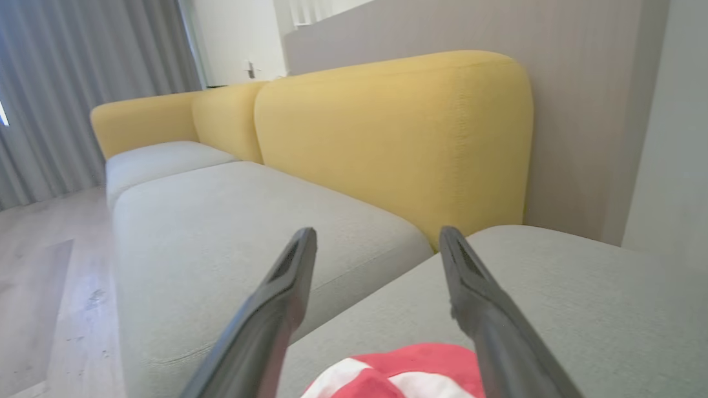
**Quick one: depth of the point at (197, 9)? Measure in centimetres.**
261

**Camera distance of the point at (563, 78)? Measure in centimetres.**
69

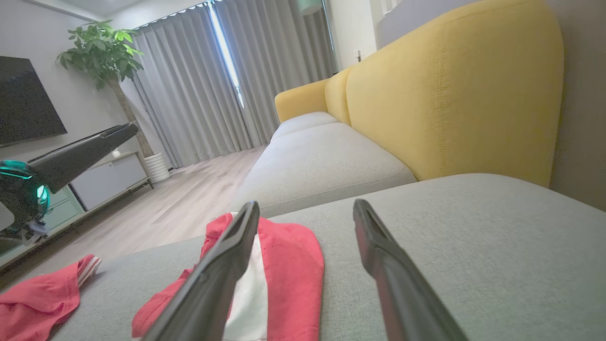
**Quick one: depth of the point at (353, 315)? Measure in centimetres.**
22

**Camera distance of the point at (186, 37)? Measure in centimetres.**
319

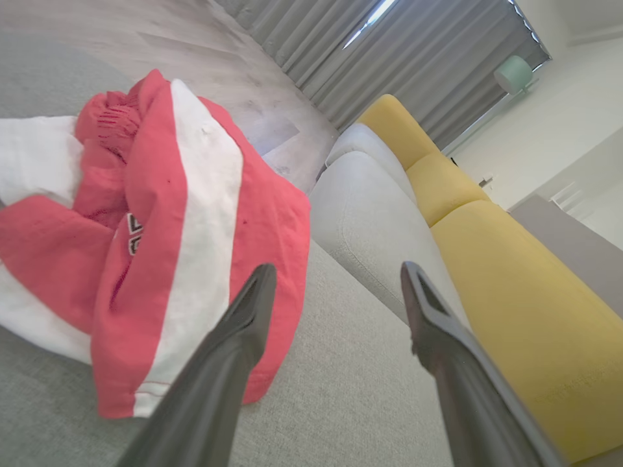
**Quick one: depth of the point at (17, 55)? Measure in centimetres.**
28

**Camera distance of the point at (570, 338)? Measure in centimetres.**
70

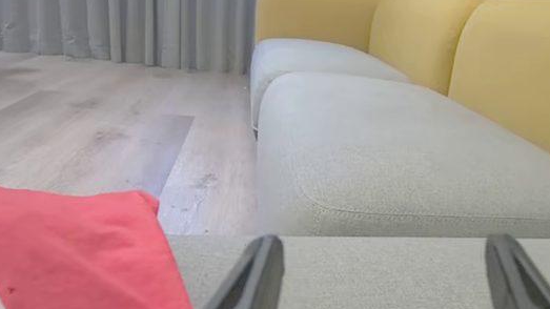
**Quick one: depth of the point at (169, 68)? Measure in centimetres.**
362

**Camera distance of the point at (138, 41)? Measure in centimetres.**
367

